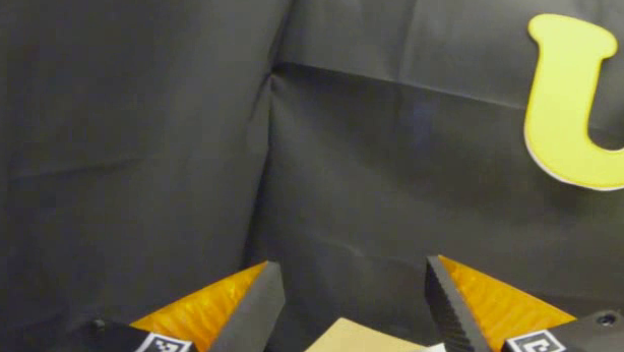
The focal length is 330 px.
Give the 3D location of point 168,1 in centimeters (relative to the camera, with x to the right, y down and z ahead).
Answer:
(-26.0, -32.1, 44.0)

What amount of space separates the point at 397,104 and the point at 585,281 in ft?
2.020

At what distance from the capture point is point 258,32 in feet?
1.956

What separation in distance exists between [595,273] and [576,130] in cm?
36.2

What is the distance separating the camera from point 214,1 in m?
0.503

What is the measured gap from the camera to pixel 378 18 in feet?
1.892

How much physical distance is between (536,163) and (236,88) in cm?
60.7

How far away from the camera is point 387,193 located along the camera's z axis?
2.146 feet

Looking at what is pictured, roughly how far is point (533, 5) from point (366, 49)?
0.360 m

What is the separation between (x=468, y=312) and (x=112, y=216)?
583mm

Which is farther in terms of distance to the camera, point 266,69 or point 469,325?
point 266,69

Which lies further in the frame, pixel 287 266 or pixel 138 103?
pixel 287 266

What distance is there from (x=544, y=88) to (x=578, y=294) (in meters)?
0.523

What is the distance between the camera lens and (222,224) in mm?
694

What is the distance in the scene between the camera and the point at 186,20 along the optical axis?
48.1cm

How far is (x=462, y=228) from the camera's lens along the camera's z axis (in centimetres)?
59.9

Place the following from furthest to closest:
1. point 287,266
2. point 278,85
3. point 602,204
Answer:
point 287,266 > point 278,85 > point 602,204

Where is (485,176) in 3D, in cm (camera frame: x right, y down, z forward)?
(32.6, 1.1, 55.3)

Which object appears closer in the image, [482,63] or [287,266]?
[482,63]

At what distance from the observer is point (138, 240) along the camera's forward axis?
55.6 cm

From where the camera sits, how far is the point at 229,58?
57.6 centimetres

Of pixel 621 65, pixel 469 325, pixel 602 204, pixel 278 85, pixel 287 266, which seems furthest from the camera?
pixel 287 266

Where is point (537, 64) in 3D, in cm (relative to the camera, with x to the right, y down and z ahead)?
(40.8, -21.6, 45.0)
